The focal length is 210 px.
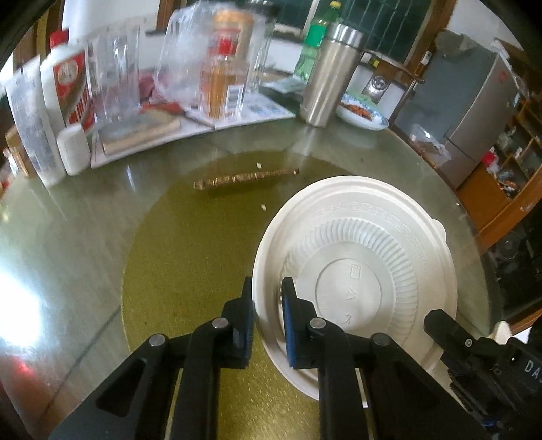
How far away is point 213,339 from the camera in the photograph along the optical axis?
0.07 meters

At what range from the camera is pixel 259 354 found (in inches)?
4.87

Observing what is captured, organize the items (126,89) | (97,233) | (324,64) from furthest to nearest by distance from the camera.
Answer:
(324,64) > (126,89) > (97,233)

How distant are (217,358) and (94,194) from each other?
21.2 cm

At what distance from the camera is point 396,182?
0.32 meters

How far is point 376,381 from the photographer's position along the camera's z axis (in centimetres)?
4.6

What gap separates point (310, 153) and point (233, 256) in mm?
188

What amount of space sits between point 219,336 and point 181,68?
314 millimetres

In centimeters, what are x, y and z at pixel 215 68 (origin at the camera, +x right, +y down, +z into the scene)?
(-6.7, -20.4, 20.0)

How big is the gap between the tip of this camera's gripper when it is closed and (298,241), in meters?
0.03

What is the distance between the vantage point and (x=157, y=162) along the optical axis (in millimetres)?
198

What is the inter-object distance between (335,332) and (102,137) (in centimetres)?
29.8

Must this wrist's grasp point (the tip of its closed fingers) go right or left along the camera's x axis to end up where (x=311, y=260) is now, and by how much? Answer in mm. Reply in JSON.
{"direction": "right", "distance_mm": 30}

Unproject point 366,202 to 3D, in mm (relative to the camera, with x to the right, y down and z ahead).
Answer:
(72, -20, 141)

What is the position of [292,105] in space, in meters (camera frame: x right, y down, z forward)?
(0.045, -0.231, 0.340)

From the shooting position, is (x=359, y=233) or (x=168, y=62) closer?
(x=359, y=233)

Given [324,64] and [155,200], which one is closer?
[155,200]

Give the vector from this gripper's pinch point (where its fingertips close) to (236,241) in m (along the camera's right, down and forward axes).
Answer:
(-0.026, -0.025, 0.035)

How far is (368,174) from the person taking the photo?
303 millimetres

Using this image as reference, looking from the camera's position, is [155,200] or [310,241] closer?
[310,241]

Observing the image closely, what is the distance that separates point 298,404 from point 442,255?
151 millimetres

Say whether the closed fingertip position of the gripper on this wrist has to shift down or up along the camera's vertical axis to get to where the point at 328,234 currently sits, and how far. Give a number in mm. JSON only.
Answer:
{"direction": "up", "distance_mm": 31}

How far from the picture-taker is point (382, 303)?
0.14m

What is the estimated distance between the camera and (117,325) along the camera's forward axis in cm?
12.2

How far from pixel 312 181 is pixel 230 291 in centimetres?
15.0

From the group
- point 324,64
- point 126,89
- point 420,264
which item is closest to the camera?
point 420,264

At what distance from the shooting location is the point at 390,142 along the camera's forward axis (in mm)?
429
